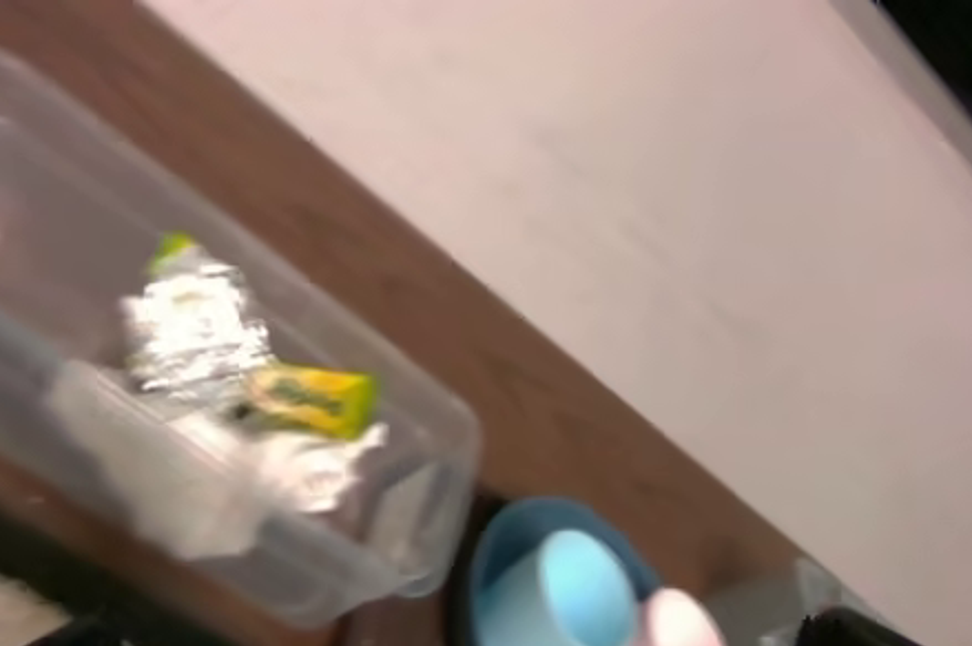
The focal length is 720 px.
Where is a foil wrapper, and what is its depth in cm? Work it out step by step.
Location: (198, 330)
Edges: (144, 288), (242, 381)
Apparent size = √((242 − 144)² + (381 − 288)²) = 135 px
True size ≈ 7.2 cm
Distance = focal length × true size ÷ apparent size = 720 × 7.2 ÷ 135 = 38.4 cm
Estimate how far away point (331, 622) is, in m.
0.398
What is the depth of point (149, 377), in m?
0.375
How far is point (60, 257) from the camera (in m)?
0.395
